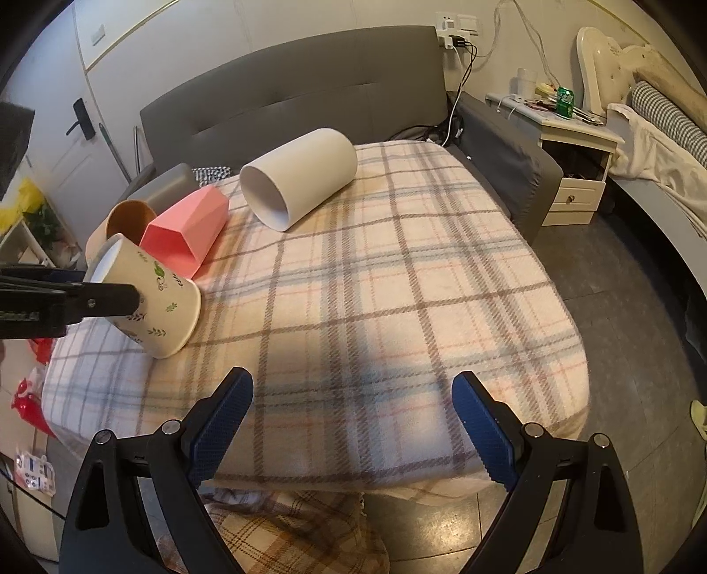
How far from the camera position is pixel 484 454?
0.073 m

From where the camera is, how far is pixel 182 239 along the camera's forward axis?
23.4 centimetres

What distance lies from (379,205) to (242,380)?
196 mm

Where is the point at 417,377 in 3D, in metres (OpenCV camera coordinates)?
(0.034, 0.043, 0.137)

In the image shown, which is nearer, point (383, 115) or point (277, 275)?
point (277, 275)

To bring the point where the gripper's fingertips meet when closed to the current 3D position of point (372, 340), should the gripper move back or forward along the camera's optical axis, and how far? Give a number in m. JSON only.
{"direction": "forward", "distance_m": 0.027}

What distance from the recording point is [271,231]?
24.3cm

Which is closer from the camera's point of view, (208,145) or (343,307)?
(343,307)

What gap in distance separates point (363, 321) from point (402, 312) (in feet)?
0.079

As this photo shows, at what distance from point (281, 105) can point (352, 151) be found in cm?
72.8

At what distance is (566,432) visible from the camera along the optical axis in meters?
0.103

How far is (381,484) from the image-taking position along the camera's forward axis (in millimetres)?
108

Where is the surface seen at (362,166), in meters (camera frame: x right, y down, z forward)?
(0.010, -0.156, 0.301)

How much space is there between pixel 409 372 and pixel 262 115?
37.25 inches

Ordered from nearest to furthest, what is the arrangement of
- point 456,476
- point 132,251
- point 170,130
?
1. point 456,476
2. point 132,251
3. point 170,130

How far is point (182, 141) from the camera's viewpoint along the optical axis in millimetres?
754

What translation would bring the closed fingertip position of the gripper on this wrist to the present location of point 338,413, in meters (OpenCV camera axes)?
(-0.009, 0.023, 0.002)

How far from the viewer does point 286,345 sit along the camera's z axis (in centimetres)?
16.2

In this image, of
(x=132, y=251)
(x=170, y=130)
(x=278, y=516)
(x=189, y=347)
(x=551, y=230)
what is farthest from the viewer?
(x=551, y=230)

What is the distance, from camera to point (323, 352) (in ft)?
0.510

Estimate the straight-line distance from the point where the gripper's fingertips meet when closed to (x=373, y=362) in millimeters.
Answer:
20

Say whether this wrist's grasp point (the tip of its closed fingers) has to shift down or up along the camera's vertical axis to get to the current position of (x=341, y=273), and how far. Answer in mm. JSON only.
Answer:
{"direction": "up", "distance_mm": 53}

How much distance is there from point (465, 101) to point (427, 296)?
86.3cm

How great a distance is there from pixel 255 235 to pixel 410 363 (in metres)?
0.187

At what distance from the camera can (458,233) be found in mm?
202

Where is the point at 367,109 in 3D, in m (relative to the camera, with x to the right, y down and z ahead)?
(0.046, -0.614, 0.740)

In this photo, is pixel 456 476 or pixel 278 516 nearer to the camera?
pixel 456 476
